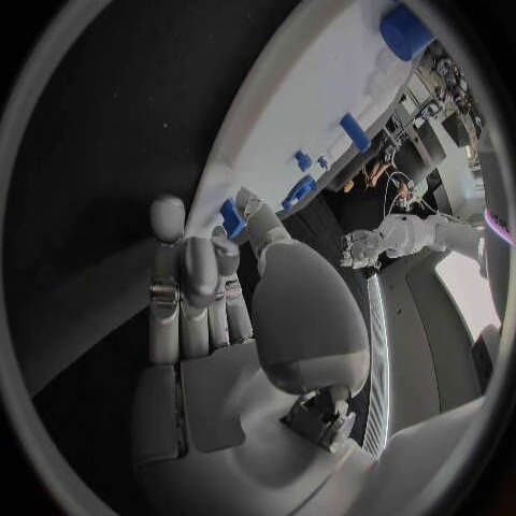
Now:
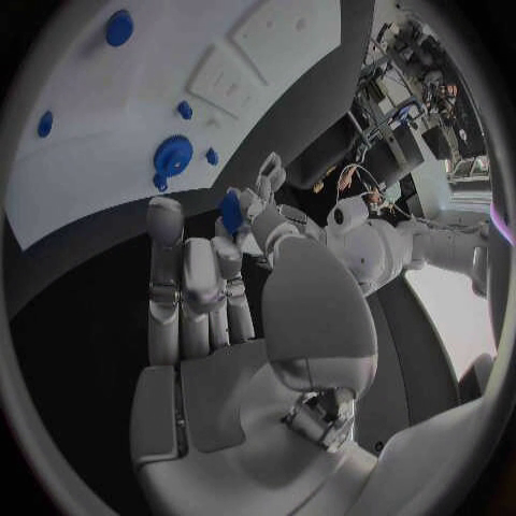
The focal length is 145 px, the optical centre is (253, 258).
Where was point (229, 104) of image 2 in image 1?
[336, 155]
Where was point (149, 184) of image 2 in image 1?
[278, 204]
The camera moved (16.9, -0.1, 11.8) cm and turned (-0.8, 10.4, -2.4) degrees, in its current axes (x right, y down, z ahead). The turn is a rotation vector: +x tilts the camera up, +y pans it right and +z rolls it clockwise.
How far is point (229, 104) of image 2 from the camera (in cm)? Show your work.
Same point in image 1: (336, 155)
Lens distortion: too large to triangulate
Depth by eye ≈ 16.0 cm
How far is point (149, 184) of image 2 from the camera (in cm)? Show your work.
Same point in image 1: (278, 204)
Lens distortion: too large to triangulate
Depth by eye ≈ 18.8 cm
